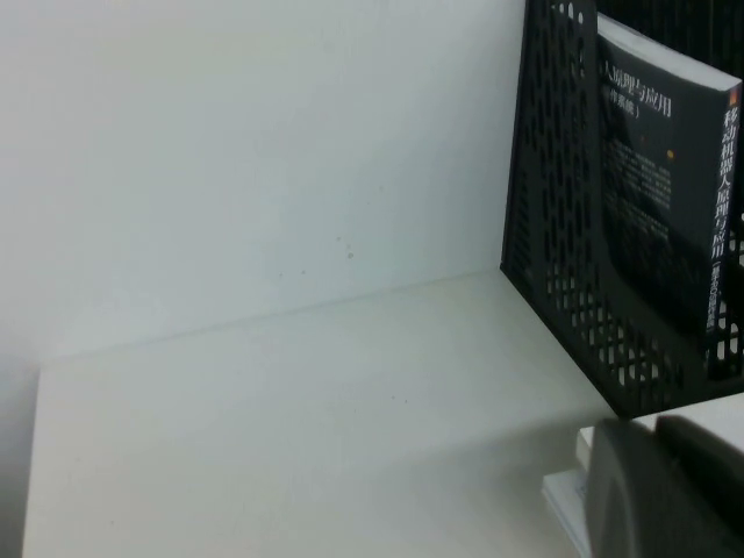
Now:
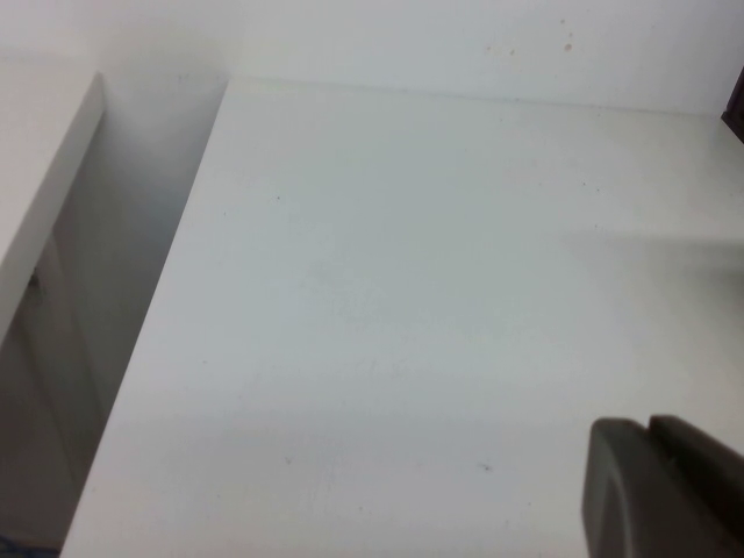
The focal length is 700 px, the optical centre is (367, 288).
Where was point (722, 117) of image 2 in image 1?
[500, 268]
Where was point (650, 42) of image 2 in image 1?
[417, 232]
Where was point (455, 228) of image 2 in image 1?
[283, 495]
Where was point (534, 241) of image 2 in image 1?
[356, 486]
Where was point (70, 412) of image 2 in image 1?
out of view
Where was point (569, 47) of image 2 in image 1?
[350, 254]
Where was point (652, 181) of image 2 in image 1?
[448, 371]
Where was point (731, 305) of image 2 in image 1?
[530, 504]
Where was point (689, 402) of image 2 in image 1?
out of view
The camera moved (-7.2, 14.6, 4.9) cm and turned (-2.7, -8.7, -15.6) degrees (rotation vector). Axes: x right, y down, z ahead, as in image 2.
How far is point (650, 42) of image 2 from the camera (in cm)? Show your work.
Same point in image 1: (417, 232)
Lens distortion: small
Without the rotation = (417, 232) rotated by (2.7, 8.7, 15.6) degrees = (543, 228)
Shift in y = 228 - 42 = 186 px
Pixels from centre = 228 - 288 = -60 px
Depth = (focal length · move down - pixels from centre · move ahead) / shift = (700 · 14.6 - (-60) · 4.9) / 186 = (10220 - (-294)) / 186 = 10514 / 186 = 56.5 cm
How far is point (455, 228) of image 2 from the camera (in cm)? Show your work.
Same point in image 1: (283, 495)
Lens distortion: small
Without the rotation = (283, 495) rotated by (2.7, 8.7, 15.6) degrees = (342, 443)
Shift in y = 443 - 228 = 215 px
Pixels from centre = 443 - 288 = 155 px
Depth = (focal length · move down - pixels from centre · move ahead) / shift = (700 · 14.6 - 155 · 4.9) / 215 = (10220 - 759.5) / 215 = 9460.5 / 215 = 44.0 cm
